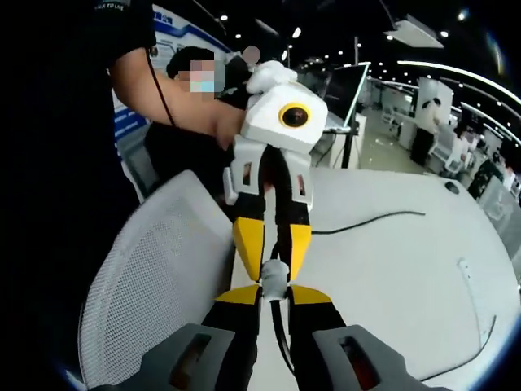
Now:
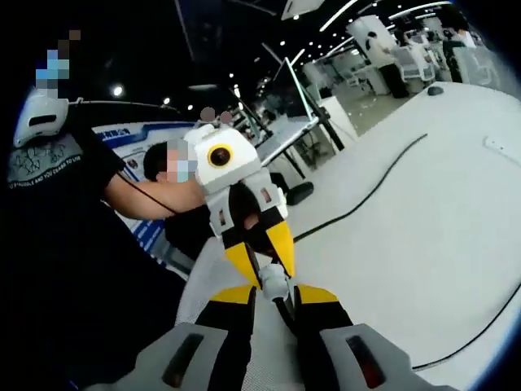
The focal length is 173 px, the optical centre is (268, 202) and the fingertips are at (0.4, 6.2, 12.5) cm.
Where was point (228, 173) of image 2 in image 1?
[282, 134]
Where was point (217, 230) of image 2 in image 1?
[236, 186]
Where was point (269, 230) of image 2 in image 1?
[293, 226]
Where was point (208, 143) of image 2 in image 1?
[294, 95]
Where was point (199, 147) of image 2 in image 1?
[281, 89]
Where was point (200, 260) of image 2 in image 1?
[168, 188]
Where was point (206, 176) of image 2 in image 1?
[263, 121]
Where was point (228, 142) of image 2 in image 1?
[312, 110]
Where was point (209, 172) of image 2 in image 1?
[271, 120]
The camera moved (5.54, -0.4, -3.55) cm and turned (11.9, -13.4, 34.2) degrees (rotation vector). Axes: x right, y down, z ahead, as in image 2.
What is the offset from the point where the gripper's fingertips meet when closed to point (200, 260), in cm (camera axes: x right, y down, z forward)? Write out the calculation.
Match in image 1: (168, 188)
Lens distortion: too large to triangulate
Estimated depth: about 30.1 cm
Right of the camera: about -13.0 cm
Down from the camera: about 11.2 cm
From the fingertips = (right, down, depth) - fingertips = (-13.0, 11.2, 30.1) - (0.4, 6.2, 12.5) = (-13.4, 5.0, 17.6) cm
Between the fingers? no
